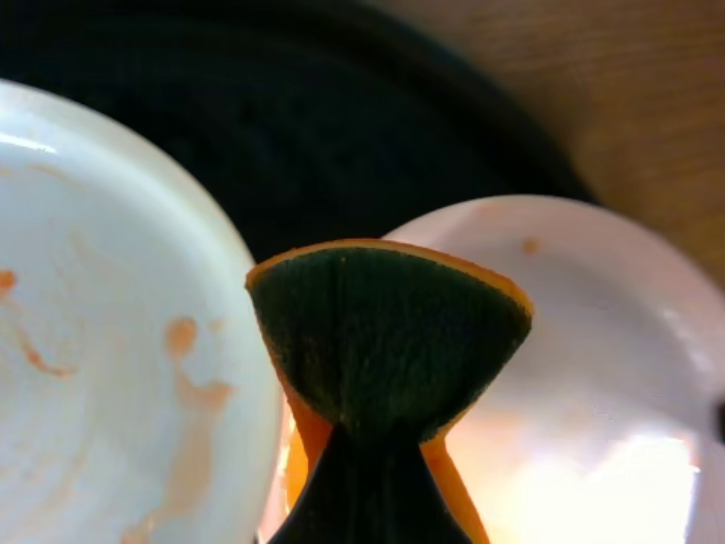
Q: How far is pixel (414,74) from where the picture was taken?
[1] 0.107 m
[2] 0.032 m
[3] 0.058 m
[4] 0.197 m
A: 4
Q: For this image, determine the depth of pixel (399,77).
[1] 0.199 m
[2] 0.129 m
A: 1
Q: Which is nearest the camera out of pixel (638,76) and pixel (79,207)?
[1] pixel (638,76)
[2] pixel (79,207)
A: 2
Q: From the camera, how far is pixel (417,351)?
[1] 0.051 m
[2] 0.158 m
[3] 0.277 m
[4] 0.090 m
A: 4
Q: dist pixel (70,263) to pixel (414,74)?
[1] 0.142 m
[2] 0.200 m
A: 1
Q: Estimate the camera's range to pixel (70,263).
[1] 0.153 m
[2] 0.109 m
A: 1
